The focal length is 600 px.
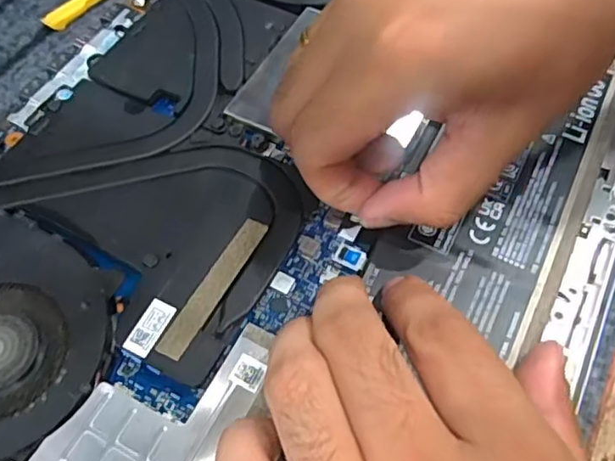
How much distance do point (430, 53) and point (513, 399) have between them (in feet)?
0.300

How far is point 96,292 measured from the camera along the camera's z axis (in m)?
0.206

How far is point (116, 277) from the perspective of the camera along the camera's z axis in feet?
0.694

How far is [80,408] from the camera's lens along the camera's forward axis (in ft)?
0.608

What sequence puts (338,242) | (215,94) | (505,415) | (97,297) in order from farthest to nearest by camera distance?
1. (215,94)
2. (338,242)
3. (97,297)
4. (505,415)

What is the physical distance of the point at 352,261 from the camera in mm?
225

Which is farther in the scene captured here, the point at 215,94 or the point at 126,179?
the point at 215,94

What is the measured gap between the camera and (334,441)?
0.455 ft

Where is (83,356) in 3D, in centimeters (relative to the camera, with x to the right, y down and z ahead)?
(-7.4, 4.2, 19.4)

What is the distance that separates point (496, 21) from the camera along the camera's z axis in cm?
16.4

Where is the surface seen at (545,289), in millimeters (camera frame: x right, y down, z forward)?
(85, 21, 218)

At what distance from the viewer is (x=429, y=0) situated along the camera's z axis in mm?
167

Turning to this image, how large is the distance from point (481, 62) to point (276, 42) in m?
0.135

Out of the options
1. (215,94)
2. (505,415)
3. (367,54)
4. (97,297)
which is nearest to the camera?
(505,415)

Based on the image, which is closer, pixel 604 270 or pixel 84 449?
pixel 84 449

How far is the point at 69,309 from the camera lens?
0.202 meters

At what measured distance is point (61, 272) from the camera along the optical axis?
21.0 cm

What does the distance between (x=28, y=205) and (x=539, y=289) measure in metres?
0.193

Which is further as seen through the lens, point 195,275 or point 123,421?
point 195,275

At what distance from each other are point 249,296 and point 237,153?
6.4cm

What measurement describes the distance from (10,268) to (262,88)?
127 mm

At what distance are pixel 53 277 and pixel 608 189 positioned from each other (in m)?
0.222

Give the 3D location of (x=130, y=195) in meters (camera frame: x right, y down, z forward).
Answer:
(-0.069, -0.014, 0.229)
